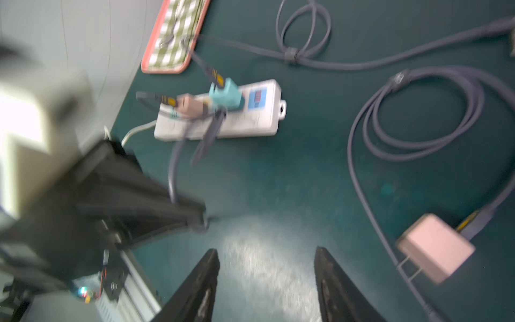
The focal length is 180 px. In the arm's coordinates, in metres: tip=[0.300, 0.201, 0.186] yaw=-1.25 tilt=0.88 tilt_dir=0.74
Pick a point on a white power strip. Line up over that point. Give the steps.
White power strip: pixel (249, 121)
Going straight down, the gripper lands at: (321, 236)
Gap right in the image ≈ -0.099 m
Gap up in the image ≈ 0.168 m
Image right, in the arm's axes = (cos(yaw), sin(yaw)) = (cos(-1.25), sin(-1.25)) = (0.315, -0.949)
Image up, in the arm's axes = (-sin(yaw), cos(yaw)) = (0.949, 0.315)
Move = gap right × image right + gap up × image up = -0.099 × (0.315, -0.949) + 0.168 × (0.949, 0.315) = (0.128, 0.147) m
New position = tip + move = (0.300, 0.201) + (0.128, 0.147) = (0.428, 0.348) m
Distance to move = √(0.128² + 0.147²) = 0.195 m
Lined up before the move (within 0.02 m)? 0.195 ≥ 0.02, so no
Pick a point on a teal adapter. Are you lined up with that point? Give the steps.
Teal adapter: pixel (227, 95)
Going straight down, the gripper lands at: (321, 236)
Gap right in the image ≈ -0.112 m
Gap up in the image ≈ 0.191 m
Image right, in the arm's axes = (cos(yaw), sin(yaw)) = (cos(-1.25), sin(-1.25)) = (0.315, -0.949)
Image up, in the arm's axes = (-sin(yaw), cos(yaw)) = (0.949, 0.315)
Move = gap right × image right + gap up × image up = -0.112 × (0.315, -0.949) + 0.191 × (0.949, 0.315) = (0.146, 0.166) m
New position = tip + move = (0.300, 0.201) + (0.146, 0.166) = (0.446, 0.367) m
Distance to move = √(0.146² + 0.166²) = 0.221 m
Lined up (within 0.02 m)? 0.221 ≥ 0.02, so no
